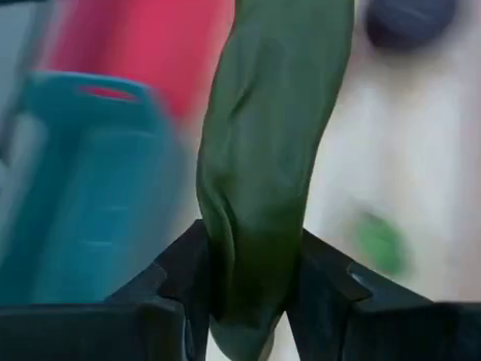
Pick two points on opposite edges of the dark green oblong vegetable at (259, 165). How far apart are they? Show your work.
True size: about 2.7 cm
Endpoints: (199, 151), (309, 178)
Size in pixels = sqrt((309 - 199)^2 + (178 - 151)^2) = 113 px
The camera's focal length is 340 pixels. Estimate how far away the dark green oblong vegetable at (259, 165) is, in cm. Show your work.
Distance = focal length * true size / size in pixels = 340 * 2.7 / 113 = 8.1 cm
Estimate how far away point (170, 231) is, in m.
0.238
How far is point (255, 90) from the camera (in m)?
0.077
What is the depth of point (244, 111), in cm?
7.8
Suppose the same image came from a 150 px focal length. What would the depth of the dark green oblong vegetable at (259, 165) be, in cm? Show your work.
Distance = focal length * true size / size in pixels = 150 * 2.7 / 113 = 3.6 cm
